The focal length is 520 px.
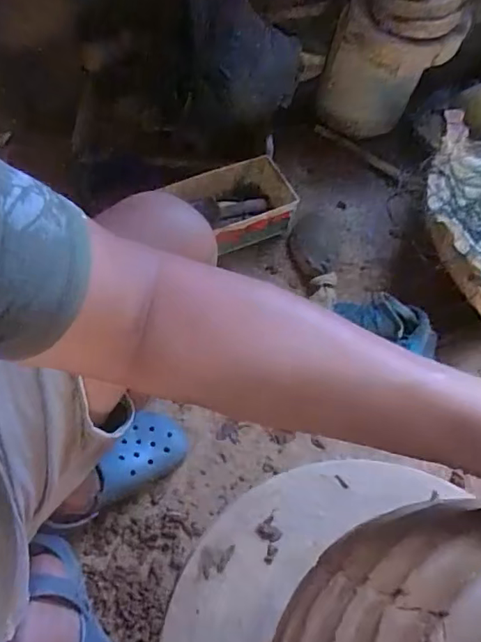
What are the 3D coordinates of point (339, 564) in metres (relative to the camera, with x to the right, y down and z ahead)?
(0.056, 0.153, 0.339)

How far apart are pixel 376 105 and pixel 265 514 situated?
32.61 inches

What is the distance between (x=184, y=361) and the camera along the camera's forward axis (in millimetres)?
313

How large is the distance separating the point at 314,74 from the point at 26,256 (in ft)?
3.166

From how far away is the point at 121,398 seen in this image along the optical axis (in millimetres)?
520

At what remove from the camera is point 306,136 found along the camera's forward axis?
1.152 meters

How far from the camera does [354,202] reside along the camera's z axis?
1.048m

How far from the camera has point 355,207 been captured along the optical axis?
104.5 cm

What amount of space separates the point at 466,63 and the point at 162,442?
3.274 feet

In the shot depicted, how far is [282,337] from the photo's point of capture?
315 millimetres

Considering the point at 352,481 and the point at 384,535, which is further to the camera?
the point at 352,481

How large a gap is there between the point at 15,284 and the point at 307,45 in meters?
0.953

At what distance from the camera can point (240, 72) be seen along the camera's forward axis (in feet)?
2.966

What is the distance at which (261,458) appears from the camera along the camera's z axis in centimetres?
81.5

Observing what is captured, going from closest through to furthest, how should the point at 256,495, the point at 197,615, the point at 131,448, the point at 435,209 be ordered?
the point at 197,615 → the point at 256,495 → the point at 131,448 → the point at 435,209

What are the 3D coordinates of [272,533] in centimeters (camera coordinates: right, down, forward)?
(2.3, 20.7, 51.5)

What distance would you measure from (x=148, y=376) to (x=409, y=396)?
148 millimetres

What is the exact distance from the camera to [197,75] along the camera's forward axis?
3.029ft

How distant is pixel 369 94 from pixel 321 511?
2.649ft

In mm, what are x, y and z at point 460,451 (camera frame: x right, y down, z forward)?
(109, 69, 296)

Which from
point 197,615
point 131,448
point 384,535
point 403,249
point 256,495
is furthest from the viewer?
point 403,249

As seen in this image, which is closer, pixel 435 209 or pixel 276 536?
pixel 276 536

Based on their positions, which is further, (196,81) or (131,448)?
(196,81)
